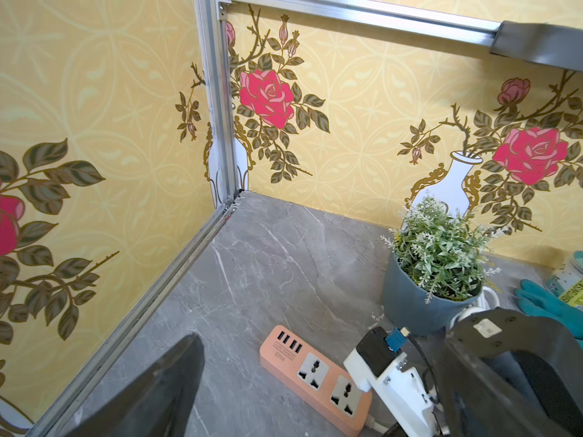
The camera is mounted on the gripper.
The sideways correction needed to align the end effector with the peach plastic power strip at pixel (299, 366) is two centimetres to the left.
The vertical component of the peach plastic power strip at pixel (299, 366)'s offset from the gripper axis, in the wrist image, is twenty-four centimetres down.
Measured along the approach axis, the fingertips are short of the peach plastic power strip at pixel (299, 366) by fourteen centimetres.
